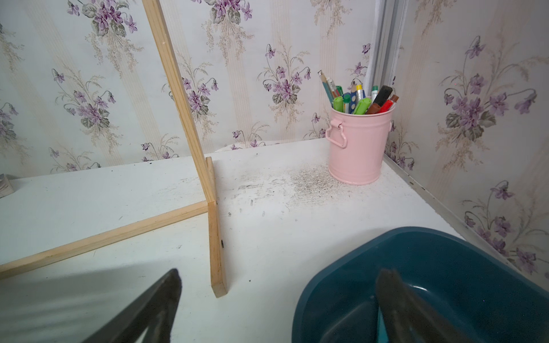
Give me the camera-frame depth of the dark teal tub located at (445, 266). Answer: 17.2 centimetres
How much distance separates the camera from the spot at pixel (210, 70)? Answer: 44.7 centimetres
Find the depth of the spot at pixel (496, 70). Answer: 24.6 centimetres
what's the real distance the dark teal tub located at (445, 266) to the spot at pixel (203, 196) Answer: 33.5 centimetres
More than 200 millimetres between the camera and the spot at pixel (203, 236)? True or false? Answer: true
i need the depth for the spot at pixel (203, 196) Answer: 34.7 centimetres
